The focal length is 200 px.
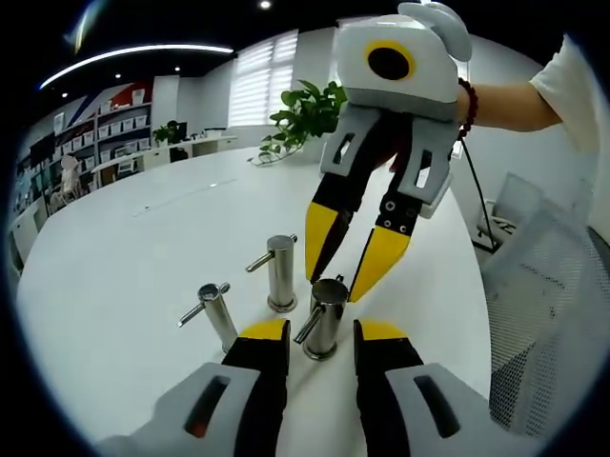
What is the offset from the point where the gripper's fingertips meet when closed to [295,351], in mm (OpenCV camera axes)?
(-20, 29, 13)

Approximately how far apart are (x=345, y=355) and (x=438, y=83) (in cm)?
18.5

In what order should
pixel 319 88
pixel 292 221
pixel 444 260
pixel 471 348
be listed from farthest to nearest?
pixel 319 88 > pixel 292 221 > pixel 444 260 > pixel 471 348

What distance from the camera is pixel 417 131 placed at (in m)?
0.105

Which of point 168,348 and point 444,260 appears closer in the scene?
point 168,348

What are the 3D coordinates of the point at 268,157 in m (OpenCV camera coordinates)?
(-0.197, -0.294, 0.734)

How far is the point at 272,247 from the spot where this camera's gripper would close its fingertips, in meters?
0.063

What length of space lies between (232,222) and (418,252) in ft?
0.921

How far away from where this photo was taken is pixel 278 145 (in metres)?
0.673

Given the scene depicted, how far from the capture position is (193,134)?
2981mm

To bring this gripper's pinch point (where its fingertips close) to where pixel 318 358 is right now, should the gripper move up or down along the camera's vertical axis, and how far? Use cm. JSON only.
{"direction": "down", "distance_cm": 3.1}

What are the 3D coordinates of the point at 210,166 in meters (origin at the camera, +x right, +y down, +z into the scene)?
(-0.420, -0.257, 0.668)

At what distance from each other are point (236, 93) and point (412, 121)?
4491mm

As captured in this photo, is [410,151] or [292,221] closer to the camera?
[410,151]

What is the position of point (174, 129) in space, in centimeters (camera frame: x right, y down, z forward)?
(-238.2, -171.6, 236.6)

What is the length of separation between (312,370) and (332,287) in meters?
0.069

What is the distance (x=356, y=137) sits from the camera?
120mm

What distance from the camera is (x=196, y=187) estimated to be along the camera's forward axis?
17.14 inches

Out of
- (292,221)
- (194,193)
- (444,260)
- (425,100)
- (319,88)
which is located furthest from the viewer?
(319,88)

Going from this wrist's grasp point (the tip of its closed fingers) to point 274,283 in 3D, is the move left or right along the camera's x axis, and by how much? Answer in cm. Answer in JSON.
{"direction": "left", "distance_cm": 3.8}

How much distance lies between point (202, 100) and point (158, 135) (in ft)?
8.561

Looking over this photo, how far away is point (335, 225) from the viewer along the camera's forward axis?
0.117 m

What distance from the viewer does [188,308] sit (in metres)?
0.143

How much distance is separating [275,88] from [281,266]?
358.1 cm

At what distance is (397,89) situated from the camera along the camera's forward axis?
88 millimetres

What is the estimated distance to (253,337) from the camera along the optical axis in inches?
3.13

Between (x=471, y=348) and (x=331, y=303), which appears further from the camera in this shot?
(x=471, y=348)
